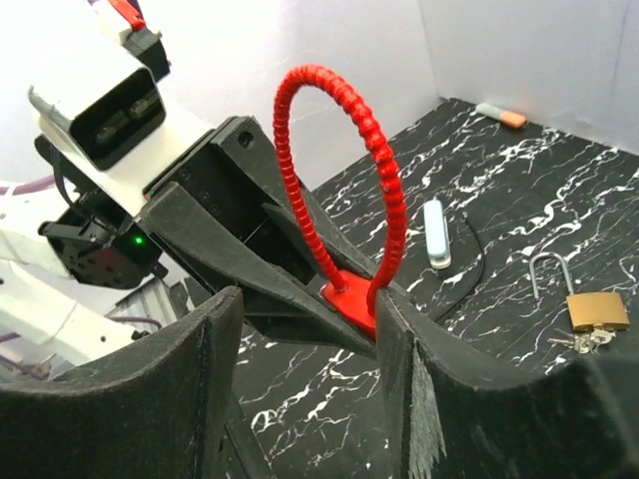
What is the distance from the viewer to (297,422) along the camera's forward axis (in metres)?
0.545

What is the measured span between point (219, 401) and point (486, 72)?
2.927 ft

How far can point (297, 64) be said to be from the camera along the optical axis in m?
0.810

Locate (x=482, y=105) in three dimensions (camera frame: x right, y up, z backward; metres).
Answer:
(0.338, 0.278, -0.889)

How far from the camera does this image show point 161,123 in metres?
0.209

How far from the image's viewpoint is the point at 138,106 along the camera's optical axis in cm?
18.7

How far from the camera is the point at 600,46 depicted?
62.4cm

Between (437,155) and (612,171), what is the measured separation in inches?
11.54

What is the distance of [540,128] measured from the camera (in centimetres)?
78.4

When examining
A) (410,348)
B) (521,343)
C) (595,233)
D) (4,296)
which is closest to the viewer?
(410,348)

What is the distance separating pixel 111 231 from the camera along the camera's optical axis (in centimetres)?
30.7

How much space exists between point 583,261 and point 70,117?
1.969ft

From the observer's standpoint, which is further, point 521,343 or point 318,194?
point 318,194

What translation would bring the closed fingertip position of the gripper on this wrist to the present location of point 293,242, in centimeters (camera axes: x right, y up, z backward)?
(-1.0, 1.7, -8.6)

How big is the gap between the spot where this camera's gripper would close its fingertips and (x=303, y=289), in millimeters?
46

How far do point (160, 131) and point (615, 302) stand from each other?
0.522m

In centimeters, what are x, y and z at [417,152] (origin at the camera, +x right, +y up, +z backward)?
(19.8, 17.5, -86.6)

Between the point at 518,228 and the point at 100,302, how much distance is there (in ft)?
2.477

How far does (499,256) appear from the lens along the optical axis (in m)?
0.614

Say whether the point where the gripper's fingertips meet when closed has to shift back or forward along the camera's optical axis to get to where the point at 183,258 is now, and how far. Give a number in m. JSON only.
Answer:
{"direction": "forward", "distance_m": 0.055}

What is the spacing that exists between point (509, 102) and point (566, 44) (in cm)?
17.0

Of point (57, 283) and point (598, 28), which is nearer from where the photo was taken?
point (598, 28)

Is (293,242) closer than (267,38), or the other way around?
(293,242)

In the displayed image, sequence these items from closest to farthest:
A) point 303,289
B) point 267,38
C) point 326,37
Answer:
1. point 303,289
2. point 267,38
3. point 326,37

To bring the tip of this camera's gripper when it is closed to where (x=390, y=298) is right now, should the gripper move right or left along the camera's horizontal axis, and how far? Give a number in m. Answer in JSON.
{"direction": "right", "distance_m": 0.025}

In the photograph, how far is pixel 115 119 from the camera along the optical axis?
181 millimetres

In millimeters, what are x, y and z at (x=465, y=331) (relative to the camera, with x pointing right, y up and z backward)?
(190, -120, -556)
